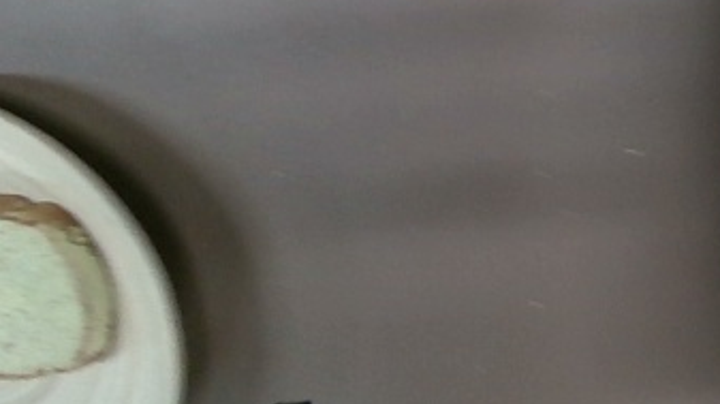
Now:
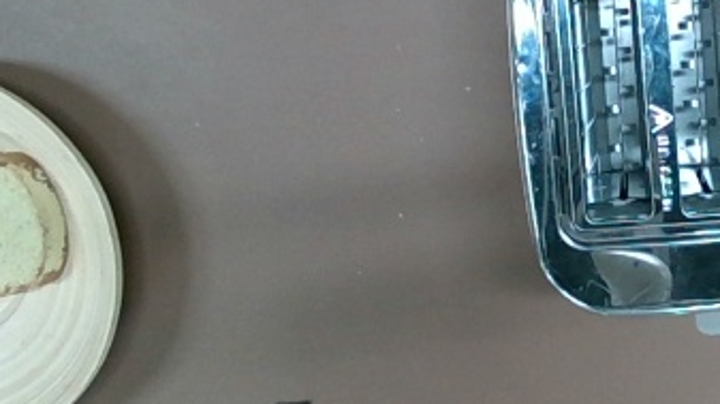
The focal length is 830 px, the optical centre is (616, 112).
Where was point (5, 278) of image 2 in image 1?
[36, 359]
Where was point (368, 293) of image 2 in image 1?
[487, 395]
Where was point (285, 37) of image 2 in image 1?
[394, 71]
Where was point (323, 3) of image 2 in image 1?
[447, 29]
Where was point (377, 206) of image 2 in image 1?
[504, 291]
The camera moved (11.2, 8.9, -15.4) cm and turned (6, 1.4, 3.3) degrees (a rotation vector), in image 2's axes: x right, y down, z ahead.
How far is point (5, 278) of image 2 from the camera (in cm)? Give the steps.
In image 1: (36, 359)
Lens distortion: too large to triangulate
Depth by eye ≈ 61.9 cm
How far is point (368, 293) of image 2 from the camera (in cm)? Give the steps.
In image 1: (487, 395)
Lens distortion: small
Without the rotation = (487, 395) rotated by (-6, -1.4, -3.3) degrees = (480, 505)
Disparity in y = 505 − 293 = 212 px
Pixels from centre = 505 − 112 = 393 px
Depth = (focal length × move down − pixels from centre × move ahead) / disparity = (830 × 8.9 − 393 × (-15.4)) / 212 = (7387 − (-6052.2)) / 212 = 13439.2 / 212 = 63.4 cm
